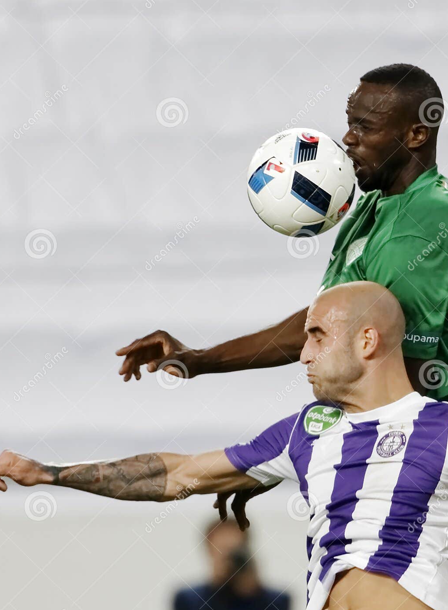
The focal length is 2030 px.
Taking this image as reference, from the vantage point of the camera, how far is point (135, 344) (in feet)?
16.4

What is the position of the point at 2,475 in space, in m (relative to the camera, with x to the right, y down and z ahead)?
(-0.48, 0.37, 4.39)

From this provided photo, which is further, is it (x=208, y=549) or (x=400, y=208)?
(x=208, y=549)

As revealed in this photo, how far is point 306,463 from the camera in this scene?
4625mm

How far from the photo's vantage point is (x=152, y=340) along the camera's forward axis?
16.6 feet

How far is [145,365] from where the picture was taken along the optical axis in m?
10.9

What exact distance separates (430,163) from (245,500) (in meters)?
0.95

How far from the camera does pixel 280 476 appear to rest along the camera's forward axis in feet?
15.6

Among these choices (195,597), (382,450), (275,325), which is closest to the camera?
(382,450)

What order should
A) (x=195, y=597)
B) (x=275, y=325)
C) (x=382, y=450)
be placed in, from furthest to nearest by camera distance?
(x=195, y=597) > (x=275, y=325) > (x=382, y=450)

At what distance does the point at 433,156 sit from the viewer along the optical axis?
491 cm

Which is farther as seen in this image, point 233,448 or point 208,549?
point 208,549

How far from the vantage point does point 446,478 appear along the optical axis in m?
4.23

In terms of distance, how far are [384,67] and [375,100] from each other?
0.44 ft

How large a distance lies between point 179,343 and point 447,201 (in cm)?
88

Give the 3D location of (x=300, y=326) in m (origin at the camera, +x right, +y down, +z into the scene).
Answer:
(0.20, 0.06, 5.37)

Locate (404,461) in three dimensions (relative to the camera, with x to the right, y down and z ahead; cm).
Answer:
(38, 33, 433)

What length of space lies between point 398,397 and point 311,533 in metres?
0.39

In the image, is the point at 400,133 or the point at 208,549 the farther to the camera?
the point at 208,549

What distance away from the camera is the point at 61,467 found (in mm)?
4590

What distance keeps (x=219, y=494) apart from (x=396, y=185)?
0.86m

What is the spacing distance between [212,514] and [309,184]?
506cm

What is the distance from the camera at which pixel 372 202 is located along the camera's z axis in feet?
16.5
